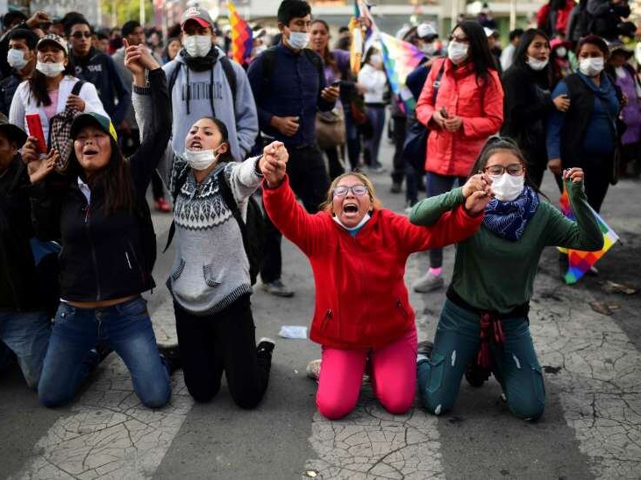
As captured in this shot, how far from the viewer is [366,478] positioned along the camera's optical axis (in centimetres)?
340

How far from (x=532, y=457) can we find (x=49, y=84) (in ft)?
13.8

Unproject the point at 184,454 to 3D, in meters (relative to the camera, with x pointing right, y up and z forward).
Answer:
(-0.67, -1.06, 3.63)

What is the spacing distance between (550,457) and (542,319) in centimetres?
194

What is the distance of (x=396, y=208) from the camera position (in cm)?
856

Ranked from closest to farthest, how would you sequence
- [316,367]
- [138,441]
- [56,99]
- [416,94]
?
[138,441]
[316,367]
[56,99]
[416,94]

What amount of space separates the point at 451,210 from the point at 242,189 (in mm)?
1105

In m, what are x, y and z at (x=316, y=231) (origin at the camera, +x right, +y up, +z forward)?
(-0.02, 0.04, 3.89)

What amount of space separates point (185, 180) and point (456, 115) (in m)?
2.52

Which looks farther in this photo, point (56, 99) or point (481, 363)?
point (56, 99)

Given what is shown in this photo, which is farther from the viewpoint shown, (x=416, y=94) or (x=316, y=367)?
(x=416, y=94)

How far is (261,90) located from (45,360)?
8.99 ft

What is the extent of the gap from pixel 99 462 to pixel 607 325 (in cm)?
357

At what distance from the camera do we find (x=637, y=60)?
21.9 metres

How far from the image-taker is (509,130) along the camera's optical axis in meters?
6.52

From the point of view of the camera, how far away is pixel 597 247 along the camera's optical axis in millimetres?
3890

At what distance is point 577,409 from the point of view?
4044 mm

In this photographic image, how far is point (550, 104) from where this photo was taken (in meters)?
6.10

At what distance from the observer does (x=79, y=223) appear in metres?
3.95

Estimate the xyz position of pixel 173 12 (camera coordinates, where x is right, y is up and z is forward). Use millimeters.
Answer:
(-6079, 9389, 30212)

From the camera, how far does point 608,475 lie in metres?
3.40

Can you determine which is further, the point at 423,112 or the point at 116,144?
the point at 423,112

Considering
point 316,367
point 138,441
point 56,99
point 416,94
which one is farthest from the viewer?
point 416,94
